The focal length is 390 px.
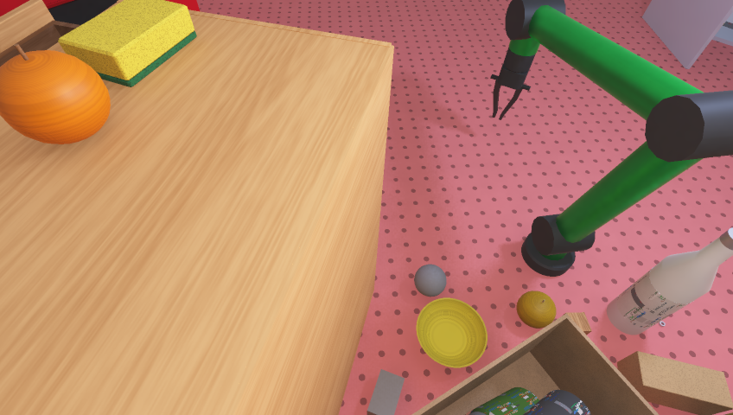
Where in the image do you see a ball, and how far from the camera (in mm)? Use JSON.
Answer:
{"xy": [430, 280], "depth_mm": 772}

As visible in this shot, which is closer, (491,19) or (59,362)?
(59,362)

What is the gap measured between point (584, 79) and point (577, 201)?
828 mm

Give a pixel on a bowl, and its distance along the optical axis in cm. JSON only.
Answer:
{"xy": [451, 332], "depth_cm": 76.8}

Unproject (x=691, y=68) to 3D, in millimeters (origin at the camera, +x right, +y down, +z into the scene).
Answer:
(1157, -495, 1377)

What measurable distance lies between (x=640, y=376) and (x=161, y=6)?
874 mm

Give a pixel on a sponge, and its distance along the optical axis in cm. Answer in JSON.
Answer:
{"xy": [130, 39], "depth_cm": 32.7}

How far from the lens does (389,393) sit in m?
0.667

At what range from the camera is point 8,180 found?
27.0 centimetres

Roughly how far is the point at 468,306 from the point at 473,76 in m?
0.864

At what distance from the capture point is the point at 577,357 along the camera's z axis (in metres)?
0.630

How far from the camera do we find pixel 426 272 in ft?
2.560

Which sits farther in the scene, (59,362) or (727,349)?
(727,349)

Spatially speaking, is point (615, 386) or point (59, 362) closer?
point (59, 362)

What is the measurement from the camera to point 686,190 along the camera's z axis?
1.019m

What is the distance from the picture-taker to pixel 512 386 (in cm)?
71.0

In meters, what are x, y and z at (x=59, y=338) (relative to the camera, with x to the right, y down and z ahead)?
(-0.162, 0.069, 0.204)

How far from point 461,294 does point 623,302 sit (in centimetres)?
30.7

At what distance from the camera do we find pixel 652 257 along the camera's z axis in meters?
0.890

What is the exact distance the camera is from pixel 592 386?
0.625 meters

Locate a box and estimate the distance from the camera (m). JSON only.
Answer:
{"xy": [677, 384], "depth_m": 0.654}
